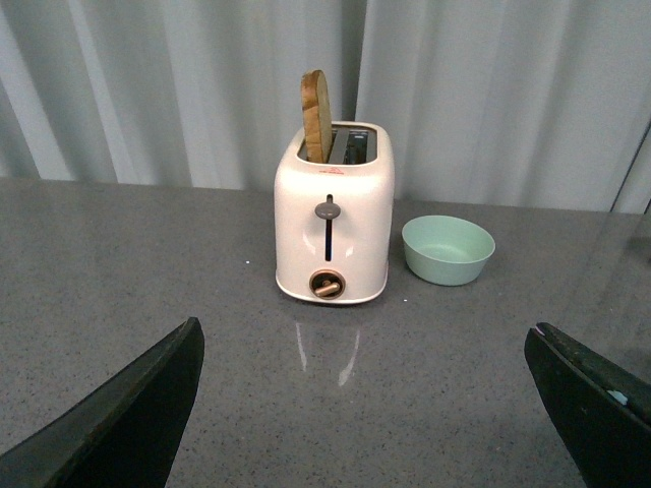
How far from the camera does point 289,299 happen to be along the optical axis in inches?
19.33

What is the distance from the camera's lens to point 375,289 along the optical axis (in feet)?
1.520

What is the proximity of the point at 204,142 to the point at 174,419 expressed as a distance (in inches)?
27.26

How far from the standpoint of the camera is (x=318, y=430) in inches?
13.45

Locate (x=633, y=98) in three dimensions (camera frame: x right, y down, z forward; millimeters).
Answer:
(467, -230, 610)

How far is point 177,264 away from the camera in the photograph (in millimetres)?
554

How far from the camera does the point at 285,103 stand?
2.163 ft

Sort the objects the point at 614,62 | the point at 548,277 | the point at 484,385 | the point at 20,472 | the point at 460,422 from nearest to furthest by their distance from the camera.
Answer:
the point at 20,472 < the point at 460,422 < the point at 484,385 < the point at 548,277 < the point at 614,62

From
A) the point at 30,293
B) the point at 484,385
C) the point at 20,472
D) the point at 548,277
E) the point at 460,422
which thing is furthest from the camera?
the point at 548,277

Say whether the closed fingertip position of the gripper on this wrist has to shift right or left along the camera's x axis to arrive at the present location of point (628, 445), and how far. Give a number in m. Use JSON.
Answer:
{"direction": "right", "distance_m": 0.044}

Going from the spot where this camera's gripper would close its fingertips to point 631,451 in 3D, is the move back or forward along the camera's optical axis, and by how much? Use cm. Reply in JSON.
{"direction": "back", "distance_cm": 3.1}

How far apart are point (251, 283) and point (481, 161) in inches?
17.56

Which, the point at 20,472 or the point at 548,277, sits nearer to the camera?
the point at 20,472

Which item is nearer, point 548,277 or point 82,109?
point 548,277

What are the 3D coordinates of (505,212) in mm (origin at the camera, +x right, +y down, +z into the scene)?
(318, -65, 715)

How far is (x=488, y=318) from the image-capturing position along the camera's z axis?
18.34 inches

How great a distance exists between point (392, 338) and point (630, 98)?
0.537m

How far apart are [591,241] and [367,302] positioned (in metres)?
0.400

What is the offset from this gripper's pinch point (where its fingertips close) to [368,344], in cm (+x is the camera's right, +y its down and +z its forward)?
(3.7, 7.8, 32.8)

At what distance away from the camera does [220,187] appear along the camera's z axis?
0.772m

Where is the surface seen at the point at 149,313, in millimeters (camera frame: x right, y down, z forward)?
(-203, 74, 467)

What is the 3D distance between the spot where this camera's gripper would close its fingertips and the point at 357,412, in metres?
0.285

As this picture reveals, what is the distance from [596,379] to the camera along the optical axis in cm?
7.7

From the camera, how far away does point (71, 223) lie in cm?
65.3

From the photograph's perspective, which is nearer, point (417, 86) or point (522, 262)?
point (522, 262)

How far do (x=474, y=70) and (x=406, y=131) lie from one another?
13.6 cm

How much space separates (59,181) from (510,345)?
853mm
